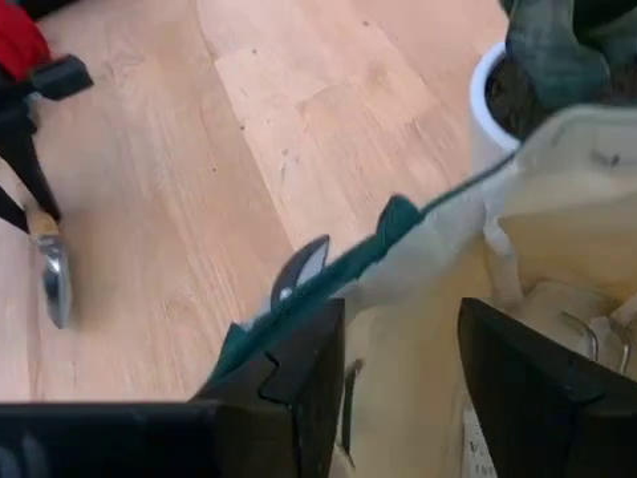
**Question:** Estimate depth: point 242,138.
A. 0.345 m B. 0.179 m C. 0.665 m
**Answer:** A.

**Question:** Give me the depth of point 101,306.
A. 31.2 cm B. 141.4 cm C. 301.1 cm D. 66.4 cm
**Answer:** A.

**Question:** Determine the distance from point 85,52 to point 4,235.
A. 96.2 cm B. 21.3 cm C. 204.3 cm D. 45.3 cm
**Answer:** B.

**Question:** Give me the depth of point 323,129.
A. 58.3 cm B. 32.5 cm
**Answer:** B.

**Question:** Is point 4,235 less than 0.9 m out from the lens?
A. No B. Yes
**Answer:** B.

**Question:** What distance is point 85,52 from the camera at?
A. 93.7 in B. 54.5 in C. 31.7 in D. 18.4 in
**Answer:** D.

